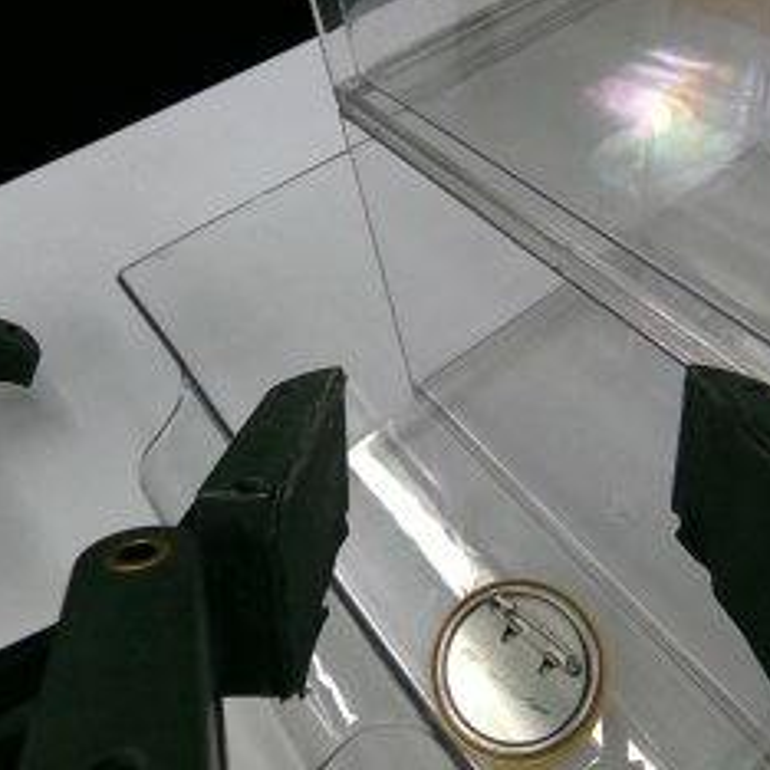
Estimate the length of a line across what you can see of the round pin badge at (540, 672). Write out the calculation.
Real size ≈ 4.4 cm
Edge pixels: (432, 672), (600, 672)
Apparent size = 600 - 432 = 168 px
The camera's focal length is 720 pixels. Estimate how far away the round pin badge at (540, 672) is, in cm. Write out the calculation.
Distance = focal length · real size / apparent size = 720 · 4.4 / 168 = 18.9 cm
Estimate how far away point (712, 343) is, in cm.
9.7
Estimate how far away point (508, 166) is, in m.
0.12
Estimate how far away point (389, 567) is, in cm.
21.0
